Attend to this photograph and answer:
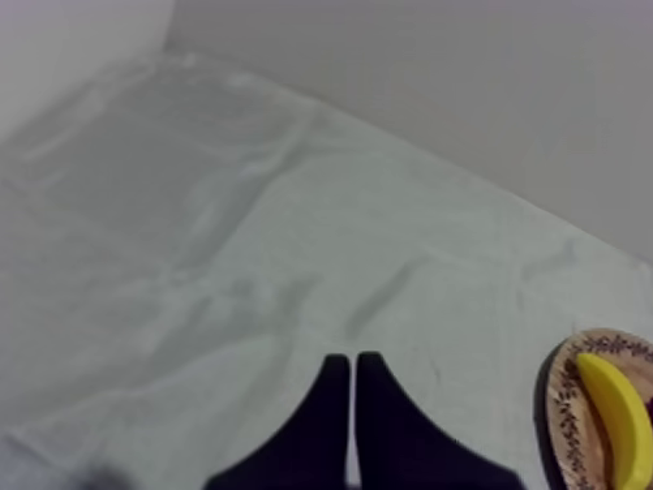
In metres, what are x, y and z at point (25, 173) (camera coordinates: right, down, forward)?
(-0.287, -0.068, 0.416)

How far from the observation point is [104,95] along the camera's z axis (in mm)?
540

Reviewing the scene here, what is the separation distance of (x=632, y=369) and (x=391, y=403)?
483 millimetres

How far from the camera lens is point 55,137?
46.3 centimetres

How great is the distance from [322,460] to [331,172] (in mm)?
498

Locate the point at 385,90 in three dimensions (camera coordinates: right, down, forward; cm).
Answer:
(7.7, -20.6, 64.7)

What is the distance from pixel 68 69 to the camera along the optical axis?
0.507 meters

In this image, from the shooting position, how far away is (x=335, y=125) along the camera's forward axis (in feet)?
2.090

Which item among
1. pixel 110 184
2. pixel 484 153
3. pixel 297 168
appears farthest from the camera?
pixel 484 153

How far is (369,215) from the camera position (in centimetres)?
51.8

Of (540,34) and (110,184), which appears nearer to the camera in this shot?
(110,184)

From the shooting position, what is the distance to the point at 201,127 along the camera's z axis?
0.553 m

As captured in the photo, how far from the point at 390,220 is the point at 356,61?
0.819ft

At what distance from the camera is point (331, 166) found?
0.567 meters

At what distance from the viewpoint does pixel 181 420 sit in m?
0.292

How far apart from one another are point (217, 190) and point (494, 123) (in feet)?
1.235

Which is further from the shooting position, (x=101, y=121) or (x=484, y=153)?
(x=484, y=153)

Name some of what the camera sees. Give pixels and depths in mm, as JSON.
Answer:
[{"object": "wooden board", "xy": [559, 402], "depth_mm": 378}]
